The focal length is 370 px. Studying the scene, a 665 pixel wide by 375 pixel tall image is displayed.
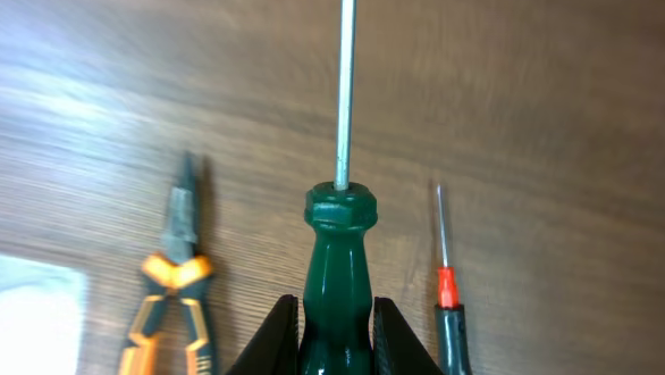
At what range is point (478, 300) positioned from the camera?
23.5cm

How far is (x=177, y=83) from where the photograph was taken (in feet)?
0.76

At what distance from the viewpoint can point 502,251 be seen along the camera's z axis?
0.23 m

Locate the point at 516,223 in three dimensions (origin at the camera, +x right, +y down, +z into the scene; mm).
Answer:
(119, 23, 235)

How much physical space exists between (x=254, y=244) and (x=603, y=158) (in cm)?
23.2

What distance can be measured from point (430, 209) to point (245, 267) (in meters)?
0.12

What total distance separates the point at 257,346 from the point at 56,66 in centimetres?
25.4

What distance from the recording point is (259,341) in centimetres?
6.9

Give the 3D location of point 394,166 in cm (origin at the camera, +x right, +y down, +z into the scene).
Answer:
(3.9, -1.3, 23.4)

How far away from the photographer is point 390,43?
23.4 cm

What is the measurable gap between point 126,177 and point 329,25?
161mm

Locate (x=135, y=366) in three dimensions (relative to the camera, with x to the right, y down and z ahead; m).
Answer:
(-0.113, 0.103, 0.213)

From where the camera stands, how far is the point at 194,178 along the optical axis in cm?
22.8

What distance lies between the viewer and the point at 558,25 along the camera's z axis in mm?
234

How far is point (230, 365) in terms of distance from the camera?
234mm

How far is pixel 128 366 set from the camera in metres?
0.21

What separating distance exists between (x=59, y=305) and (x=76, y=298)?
11 millimetres
